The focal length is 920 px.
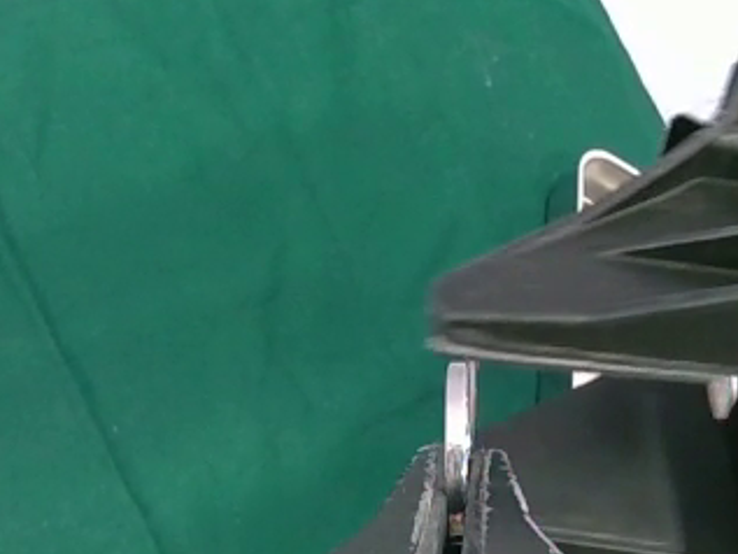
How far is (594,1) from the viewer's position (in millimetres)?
824

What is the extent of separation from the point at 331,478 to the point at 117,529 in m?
0.113

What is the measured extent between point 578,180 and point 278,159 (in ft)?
0.715

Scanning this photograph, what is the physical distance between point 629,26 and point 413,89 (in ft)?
1.046

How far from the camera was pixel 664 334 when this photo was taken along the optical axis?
0.159 meters

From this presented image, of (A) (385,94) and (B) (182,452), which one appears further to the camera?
(A) (385,94)

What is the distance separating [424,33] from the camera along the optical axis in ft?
2.210

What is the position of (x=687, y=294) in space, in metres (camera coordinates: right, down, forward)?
(0.057, 0.003, 0.158)

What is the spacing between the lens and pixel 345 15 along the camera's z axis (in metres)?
0.637

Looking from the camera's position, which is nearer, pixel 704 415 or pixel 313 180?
pixel 704 415

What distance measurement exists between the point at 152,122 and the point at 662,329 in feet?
1.357

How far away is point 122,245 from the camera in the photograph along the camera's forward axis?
0.484 m

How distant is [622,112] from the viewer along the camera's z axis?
0.775 metres

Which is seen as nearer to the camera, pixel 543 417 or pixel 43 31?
pixel 543 417

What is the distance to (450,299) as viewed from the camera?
0.167 meters

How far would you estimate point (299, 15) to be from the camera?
61.5 cm

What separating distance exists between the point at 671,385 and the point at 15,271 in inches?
13.00

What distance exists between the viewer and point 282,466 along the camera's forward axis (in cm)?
47.7

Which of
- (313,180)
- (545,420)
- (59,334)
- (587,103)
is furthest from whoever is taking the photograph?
(587,103)

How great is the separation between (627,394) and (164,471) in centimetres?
28.3

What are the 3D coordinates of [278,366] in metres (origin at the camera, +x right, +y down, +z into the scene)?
(-0.047, 0.049, 0.501)

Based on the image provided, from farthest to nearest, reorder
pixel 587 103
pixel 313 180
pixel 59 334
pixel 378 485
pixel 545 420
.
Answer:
pixel 587 103 → pixel 313 180 → pixel 378 485 → pixel 59 334 → pixel 545 420

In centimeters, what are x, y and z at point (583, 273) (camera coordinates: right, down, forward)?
(4.1, -0.1, 17.4)
